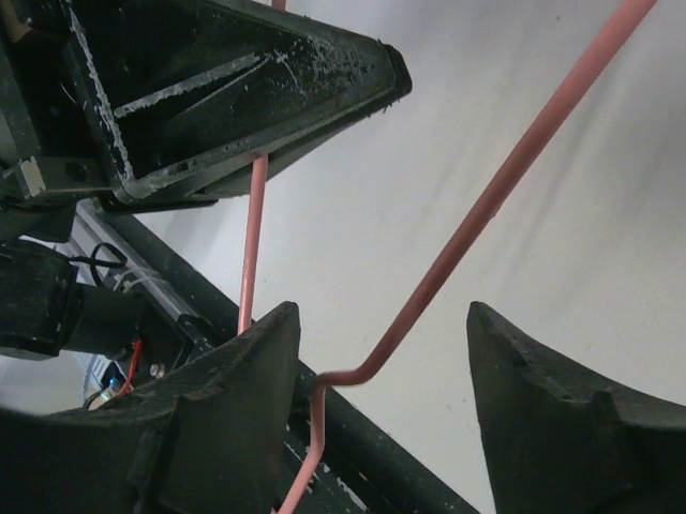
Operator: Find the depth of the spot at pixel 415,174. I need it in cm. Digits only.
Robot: 32.2
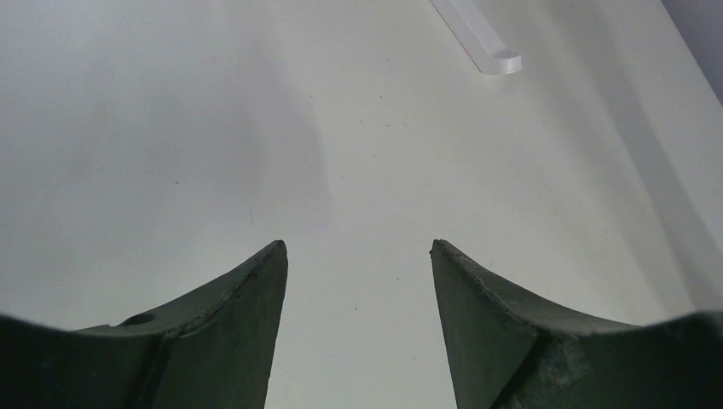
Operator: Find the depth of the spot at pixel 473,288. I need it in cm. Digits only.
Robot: 9.4
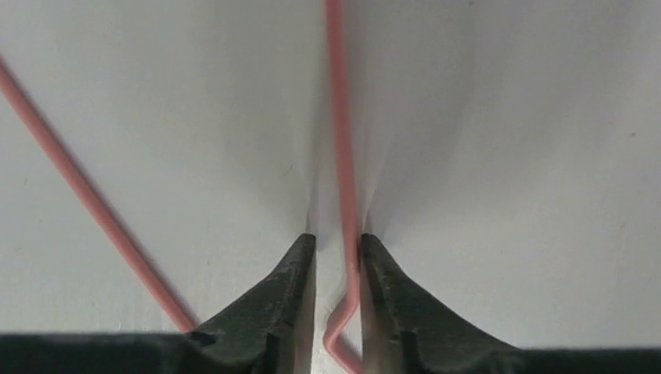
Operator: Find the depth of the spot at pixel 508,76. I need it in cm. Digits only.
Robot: 12.9
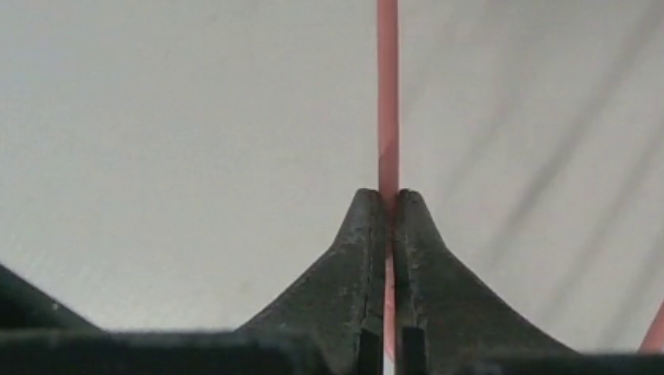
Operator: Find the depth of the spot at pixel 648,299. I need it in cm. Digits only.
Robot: 19.9
